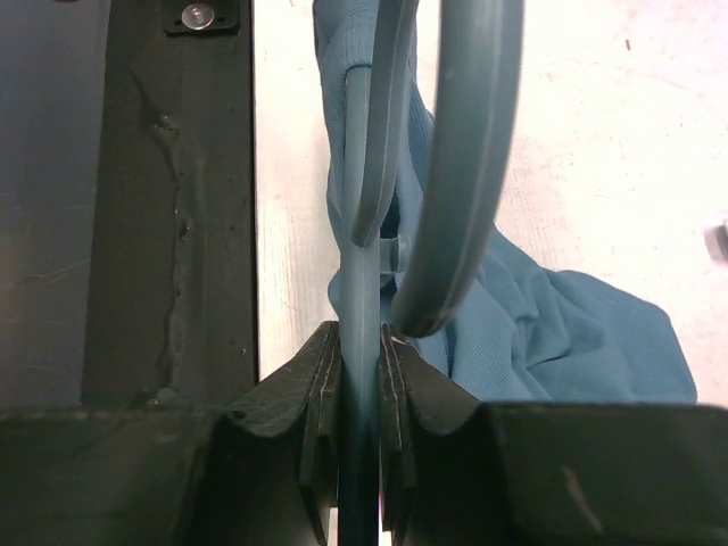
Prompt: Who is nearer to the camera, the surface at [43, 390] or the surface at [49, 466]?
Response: the surface at [49, 466]

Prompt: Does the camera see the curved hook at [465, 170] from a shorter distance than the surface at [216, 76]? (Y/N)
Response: Y

